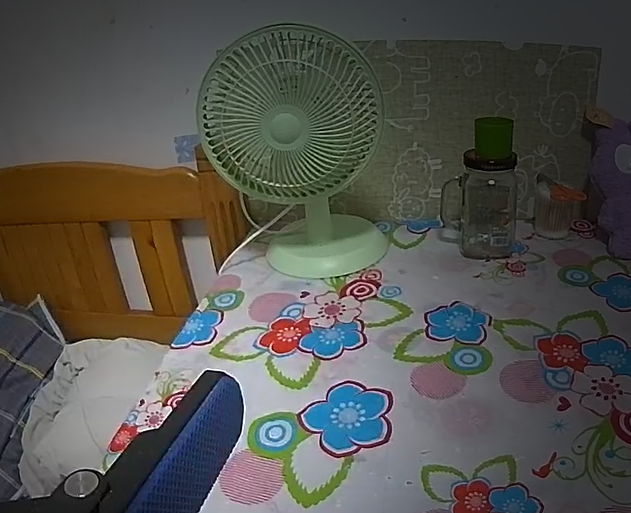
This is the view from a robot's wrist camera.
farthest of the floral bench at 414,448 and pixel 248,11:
Pixel 248,11
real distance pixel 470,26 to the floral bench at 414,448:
0.573m
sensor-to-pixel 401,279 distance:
0.648m
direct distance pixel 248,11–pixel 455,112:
0.353m
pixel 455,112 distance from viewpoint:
0.723m
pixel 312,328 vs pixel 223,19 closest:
Pixel 312,328
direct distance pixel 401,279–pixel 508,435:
0.291m
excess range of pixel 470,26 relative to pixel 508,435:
0.273m
